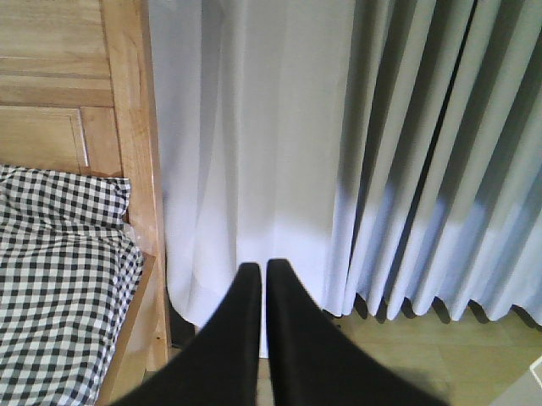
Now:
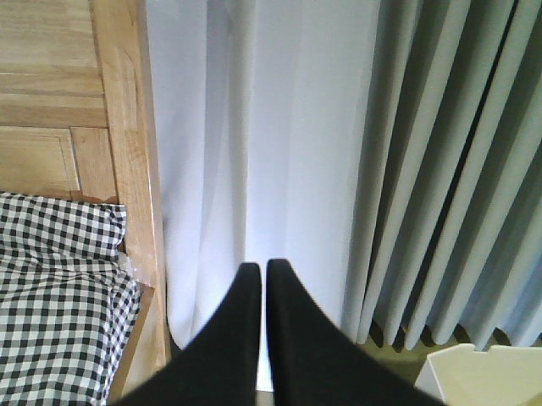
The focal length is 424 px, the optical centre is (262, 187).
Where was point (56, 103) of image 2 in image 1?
[67, 85]
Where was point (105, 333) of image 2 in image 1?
[114, 285]
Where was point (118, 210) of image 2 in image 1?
[122, 183]
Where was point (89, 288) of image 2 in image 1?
[99, 247]
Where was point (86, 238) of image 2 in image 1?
[94, 208]
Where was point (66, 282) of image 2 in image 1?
[78, 242]
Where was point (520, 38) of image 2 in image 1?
[483, 28]
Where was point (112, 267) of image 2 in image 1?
[118, 234]
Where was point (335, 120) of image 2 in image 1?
[318, 102]
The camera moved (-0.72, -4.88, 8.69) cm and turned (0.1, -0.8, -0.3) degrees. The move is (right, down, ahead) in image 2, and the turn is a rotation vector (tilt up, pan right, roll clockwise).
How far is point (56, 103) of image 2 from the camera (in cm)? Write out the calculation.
Same point in image 1: (67, 85)
Lens distortion: small
Corrected for the turn = (67, 85) rotated by (-0.1, 0.8, 0.3) degrees = (75, 85)
Shift in x = 75 - 56 = 19 px
Pixels from centre = 75 - 262 = -187 px
Depth = (focal length · move right - pixels from centre · move ahead) / shift = (424 · (-0.72) - (-187) · 8.69) / 19 = (-305.28 - (-1625.03)) / 19 = 1319.75 / 19 = 69.5 cm
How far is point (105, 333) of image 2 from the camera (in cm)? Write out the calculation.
Same point in image 1: (114, 285)
Lens distortion: small
Corrected for the turn = (114, 285) rotated by (-0.1, 0.8, 0.3) degrees = (120, 285)
Shift in y = 285 - 333 = -48 px
Pixels from centre = 285 - 187 = 98 px
Depth = (focal length · move down - pixels from centre · move ahead) / shift = (424 · (-4.88) - 98 · 8.69) / (-48) = (-2069.12 - 851.62) / (-48) = -2920.74 / (-48) = 60.8 cm
